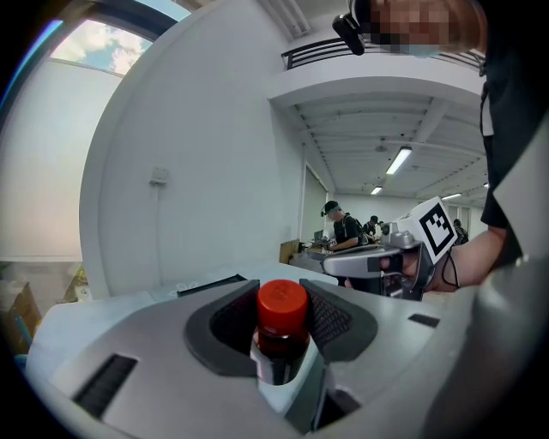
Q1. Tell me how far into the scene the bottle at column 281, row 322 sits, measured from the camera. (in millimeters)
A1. 69

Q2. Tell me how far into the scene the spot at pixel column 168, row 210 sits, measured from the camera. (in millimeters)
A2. 569

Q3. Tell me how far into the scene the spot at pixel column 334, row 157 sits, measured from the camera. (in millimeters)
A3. 2919

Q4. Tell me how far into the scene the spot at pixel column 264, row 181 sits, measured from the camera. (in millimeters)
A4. 1294

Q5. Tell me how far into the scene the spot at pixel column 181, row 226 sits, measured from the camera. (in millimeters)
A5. 638

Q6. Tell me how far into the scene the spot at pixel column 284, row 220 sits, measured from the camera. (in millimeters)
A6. 1747

